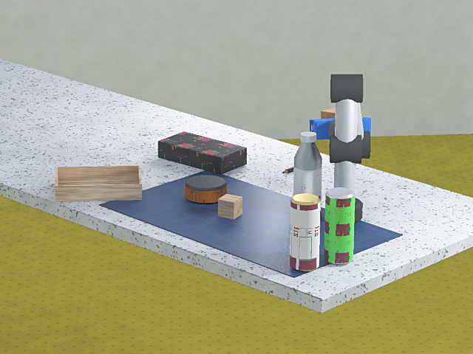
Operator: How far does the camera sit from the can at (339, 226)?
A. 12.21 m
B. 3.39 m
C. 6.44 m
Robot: B
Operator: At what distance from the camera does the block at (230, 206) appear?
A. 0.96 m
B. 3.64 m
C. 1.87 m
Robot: B
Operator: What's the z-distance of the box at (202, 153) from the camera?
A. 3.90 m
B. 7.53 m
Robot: A
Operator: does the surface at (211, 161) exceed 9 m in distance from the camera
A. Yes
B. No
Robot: B
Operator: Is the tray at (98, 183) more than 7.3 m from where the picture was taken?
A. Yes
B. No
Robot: B
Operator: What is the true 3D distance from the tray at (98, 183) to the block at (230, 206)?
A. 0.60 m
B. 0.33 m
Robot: B
